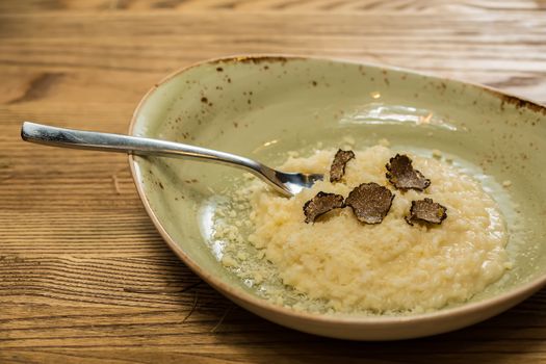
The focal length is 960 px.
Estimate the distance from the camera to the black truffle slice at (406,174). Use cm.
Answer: About 54.3 cm
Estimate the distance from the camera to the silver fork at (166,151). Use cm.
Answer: About 54.1 cm
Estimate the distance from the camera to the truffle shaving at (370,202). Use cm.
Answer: About 51.7 cm
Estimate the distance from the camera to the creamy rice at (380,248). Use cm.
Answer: About 49.8 cm
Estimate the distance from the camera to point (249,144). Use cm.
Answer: About 61.2 cm
